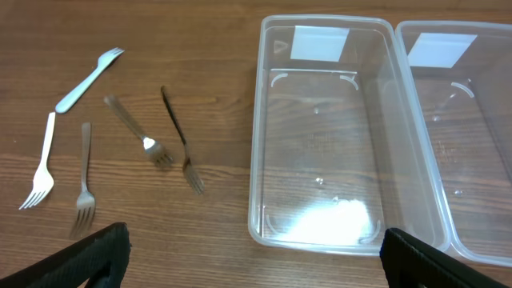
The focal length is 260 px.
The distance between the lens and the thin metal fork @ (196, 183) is 35.9 centimeters.
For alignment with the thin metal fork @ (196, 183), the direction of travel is left.
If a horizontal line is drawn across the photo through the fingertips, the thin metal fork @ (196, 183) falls above it.
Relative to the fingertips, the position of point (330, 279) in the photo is lower.
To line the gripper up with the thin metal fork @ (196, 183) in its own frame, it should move 8.3 centimeters left and 13.4 centimeters down.
